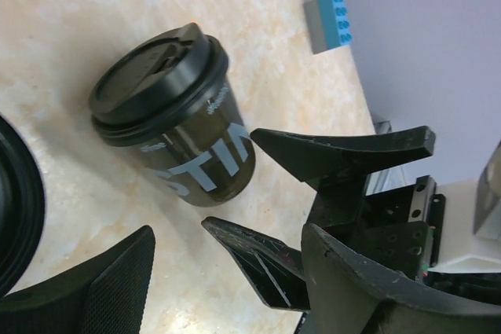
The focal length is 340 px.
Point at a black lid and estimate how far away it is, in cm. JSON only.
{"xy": [147, 92], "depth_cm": 16.4}
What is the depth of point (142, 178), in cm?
24.7
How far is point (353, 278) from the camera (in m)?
0.087
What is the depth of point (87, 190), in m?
0.216
